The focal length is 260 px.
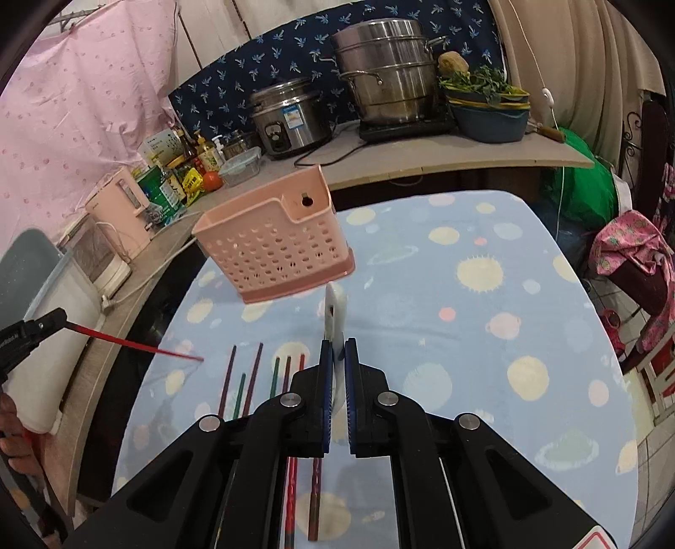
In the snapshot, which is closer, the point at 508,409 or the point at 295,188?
the point at 508,409

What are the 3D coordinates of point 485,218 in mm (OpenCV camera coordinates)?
(237, -107, 367)

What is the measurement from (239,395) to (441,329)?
246 mm

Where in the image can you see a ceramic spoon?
(336, 308)

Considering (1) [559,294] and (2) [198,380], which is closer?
(1) [559,294]

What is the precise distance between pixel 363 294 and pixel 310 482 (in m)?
0.231

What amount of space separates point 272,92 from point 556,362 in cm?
92.2

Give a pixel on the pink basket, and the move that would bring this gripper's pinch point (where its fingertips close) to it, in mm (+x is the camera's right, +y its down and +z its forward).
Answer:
[274, 249], offset (-84, -80, 199)

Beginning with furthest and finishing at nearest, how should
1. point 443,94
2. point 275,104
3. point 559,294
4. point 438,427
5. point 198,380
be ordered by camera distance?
1. point 275,104
2. point 443,94
3. point 198,380
4. point 559,294
5. point 438,427

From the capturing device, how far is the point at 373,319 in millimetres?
302

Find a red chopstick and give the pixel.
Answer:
[139, 346]

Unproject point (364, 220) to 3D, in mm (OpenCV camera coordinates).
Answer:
(45, -113, 456)

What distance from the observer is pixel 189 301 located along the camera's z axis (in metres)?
0.461

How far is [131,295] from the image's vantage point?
0.434m

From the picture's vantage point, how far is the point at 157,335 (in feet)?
1.844

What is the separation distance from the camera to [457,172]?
0.551 meters

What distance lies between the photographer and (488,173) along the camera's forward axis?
567 millimetres

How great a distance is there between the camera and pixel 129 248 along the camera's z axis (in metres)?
0.580

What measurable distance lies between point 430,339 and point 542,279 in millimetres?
171

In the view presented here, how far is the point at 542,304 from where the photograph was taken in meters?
0.235
